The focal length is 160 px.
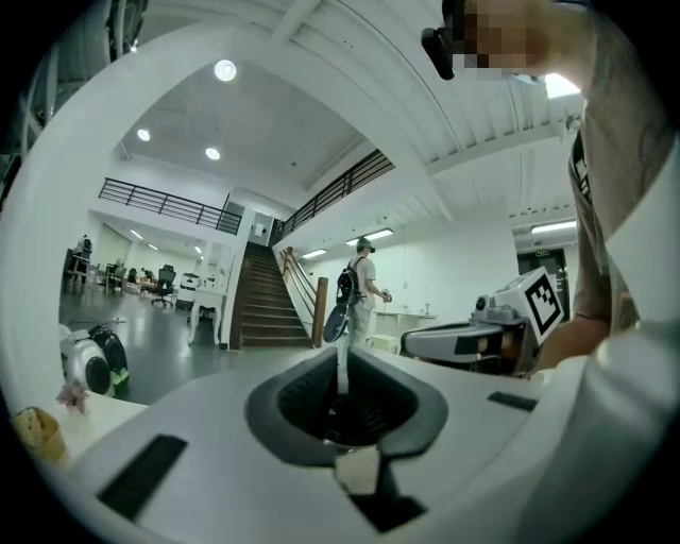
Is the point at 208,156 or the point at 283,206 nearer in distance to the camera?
the point at 208,156

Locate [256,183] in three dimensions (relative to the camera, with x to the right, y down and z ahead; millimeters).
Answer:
(-3325, -3522, 5488)

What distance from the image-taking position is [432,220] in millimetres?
2778

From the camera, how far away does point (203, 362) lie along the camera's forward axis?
1251 mm

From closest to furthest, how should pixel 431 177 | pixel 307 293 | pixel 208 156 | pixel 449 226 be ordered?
pixel 431 177
pixel 449 226
pixel 307 293
pixel 208 156

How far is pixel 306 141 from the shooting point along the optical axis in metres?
4.42

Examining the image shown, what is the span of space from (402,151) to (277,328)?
3.14m

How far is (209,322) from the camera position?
2705 mm

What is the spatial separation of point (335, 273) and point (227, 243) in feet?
13.23

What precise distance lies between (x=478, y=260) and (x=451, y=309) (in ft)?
2.98

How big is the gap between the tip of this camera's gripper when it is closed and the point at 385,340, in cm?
227.0

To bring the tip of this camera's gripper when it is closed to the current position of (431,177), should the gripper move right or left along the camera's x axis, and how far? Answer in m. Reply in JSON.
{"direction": "right", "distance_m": 1.119}

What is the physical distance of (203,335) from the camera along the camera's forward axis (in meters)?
2.00

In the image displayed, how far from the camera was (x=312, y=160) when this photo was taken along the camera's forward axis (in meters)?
5.25

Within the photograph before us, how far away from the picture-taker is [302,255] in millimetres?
5228

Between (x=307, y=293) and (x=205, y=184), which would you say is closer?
(x=307, y=293)

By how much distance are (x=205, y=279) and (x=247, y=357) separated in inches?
163.68

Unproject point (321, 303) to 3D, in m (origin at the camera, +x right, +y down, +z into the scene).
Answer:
(-0.332, 0.573, 2.806)

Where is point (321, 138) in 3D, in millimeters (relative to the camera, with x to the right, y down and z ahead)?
(-602, -4314, 4294)

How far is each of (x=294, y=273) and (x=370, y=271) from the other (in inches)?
104.92

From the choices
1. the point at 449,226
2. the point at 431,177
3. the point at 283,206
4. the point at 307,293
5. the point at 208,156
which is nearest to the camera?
the point at 431,177

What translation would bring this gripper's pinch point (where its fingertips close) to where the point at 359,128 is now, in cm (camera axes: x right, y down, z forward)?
(16.8, -134.0, 103.3)

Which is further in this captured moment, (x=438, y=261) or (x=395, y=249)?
(x=395, y=249)

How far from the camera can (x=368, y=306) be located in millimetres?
1713

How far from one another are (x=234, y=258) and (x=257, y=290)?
1.53m

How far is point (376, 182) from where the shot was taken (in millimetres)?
2321

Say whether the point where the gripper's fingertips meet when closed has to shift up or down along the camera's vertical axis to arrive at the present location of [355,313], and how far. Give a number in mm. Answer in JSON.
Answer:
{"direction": "down", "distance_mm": 413}
